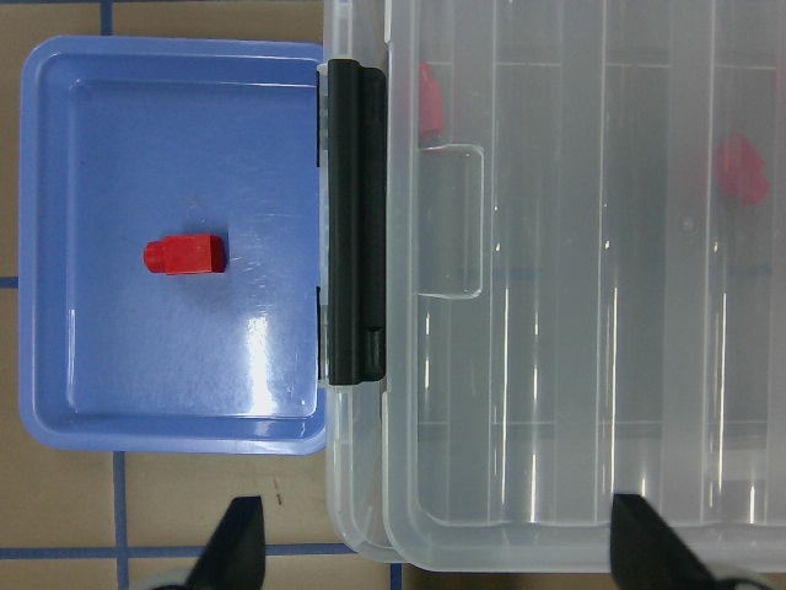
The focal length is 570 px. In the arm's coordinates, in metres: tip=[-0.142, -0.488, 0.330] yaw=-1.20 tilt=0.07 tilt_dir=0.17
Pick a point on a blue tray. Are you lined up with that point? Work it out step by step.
Blue tray: pixel (156, 138)
Spot straight below the gripper: (405, 351)
Gap right in the image ≈ -0.209 m
Gap up in the image ≈ 0.182 m
Image right, in the arm's axes = (cos(yaw), sin(yaw)) = (cos(-1.20), sin(-1.20)) = (0.362, -0.932)
Image up, in the arm's axes = (-sin(yaw), cos(yaw)) = (0.932, 0.362)
Move = gap right · image right + gap up · image up = -0.209 · (0.362, -0.932) + 0.182 · (0.932, 0.362) = (0.094, 0.261) m
Goal = tip + move = (-0.142, -0.488) + (0.094, 0.261) = (-0.048, -0.227) m
Distance to move = √(0.094² + 0.261²) = 0.277 m
Lined up (within 0.02 m)? 0.277 ≥ 0.02, so no
